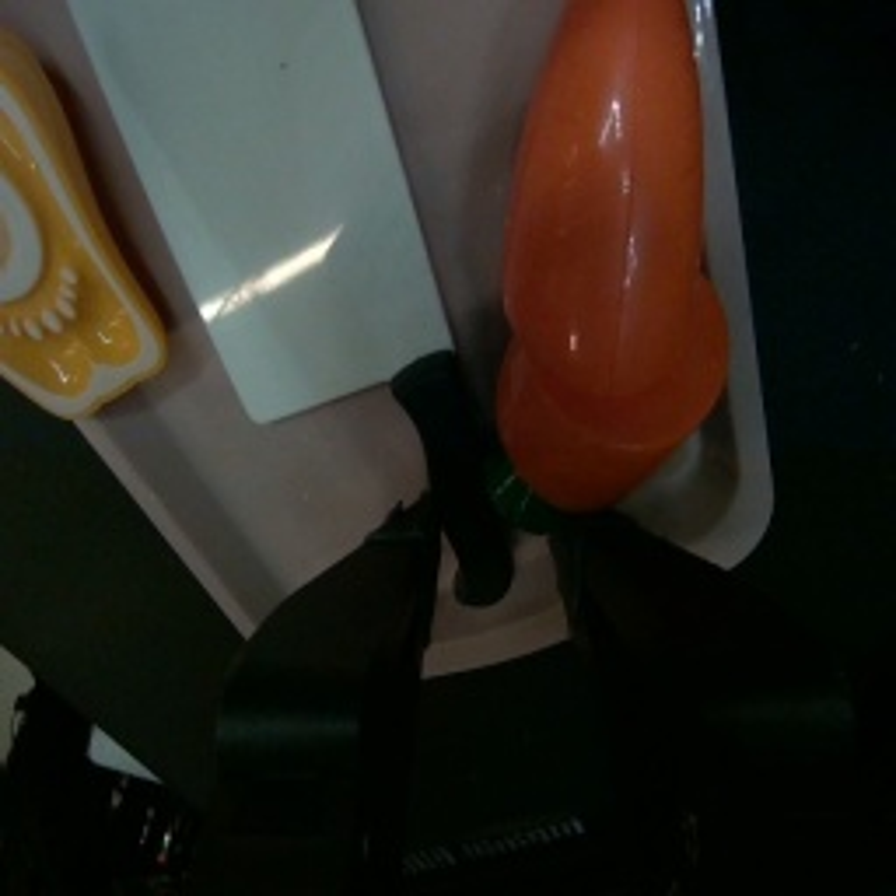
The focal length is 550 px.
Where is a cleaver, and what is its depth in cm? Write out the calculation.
Location: (260, 141)
Opposite edges: (158, 219), (389, 127)
Apparent size = √((389 - 158)² + (219 - 127)²) = 249 px
Real size ≈ 4.9 cm
Depth = focal length × real size / apparent size = 550 × 4.9 / 249 = 10.8 cm
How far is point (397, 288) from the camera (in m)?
0.113
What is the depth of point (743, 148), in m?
0.101
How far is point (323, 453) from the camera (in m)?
0.139
